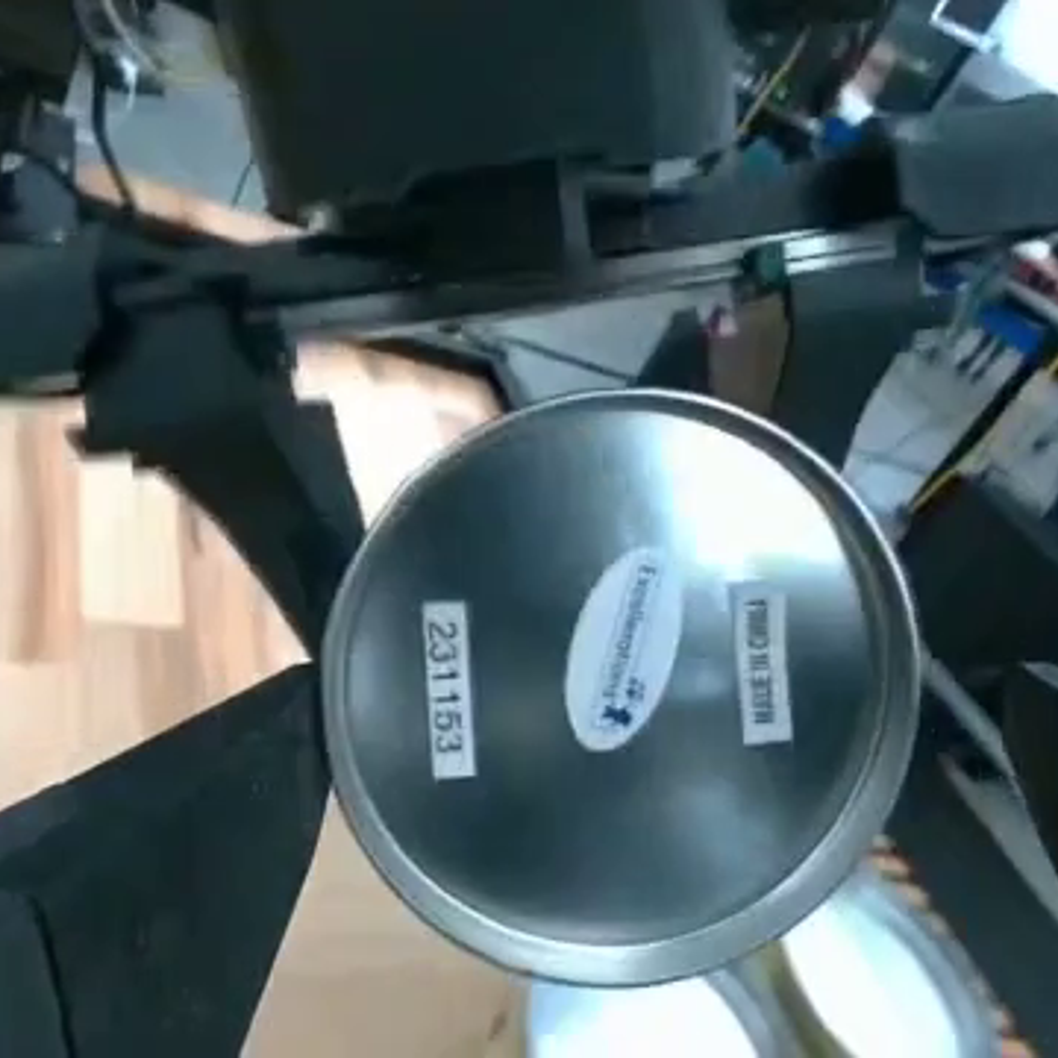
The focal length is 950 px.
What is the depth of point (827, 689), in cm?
11.9
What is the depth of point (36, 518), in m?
0.422
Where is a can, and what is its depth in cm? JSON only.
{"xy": [624, 665], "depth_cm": 11.6}
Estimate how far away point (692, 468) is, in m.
0.119
